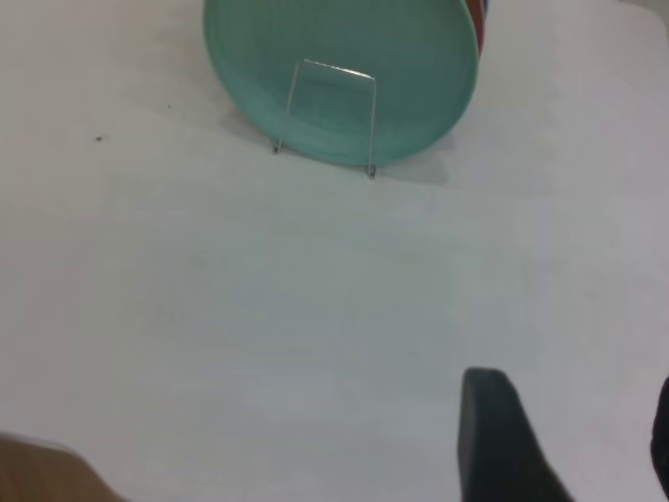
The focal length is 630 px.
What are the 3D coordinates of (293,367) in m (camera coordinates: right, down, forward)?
(-0.025, 0.078, 0.444)

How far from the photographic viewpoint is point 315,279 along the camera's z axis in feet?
1.580

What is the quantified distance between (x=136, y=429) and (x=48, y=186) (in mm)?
211

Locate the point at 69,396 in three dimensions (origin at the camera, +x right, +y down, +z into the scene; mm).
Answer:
(-169, 92, 419)

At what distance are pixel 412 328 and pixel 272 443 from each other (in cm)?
13.1

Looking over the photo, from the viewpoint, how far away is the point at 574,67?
63.3 centimetres

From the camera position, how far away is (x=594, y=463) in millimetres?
431

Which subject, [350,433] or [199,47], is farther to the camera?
[199,47]

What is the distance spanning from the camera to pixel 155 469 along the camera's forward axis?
40.1cm

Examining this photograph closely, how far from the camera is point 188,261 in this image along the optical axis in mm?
479

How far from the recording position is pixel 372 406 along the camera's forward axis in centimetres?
43.6

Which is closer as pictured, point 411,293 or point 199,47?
point 411,293

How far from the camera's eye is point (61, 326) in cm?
44.3

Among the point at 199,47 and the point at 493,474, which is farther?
the point at 199,47

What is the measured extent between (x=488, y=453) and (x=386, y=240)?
0.416 metres

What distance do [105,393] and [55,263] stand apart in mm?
110

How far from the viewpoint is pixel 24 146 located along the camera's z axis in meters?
0.519
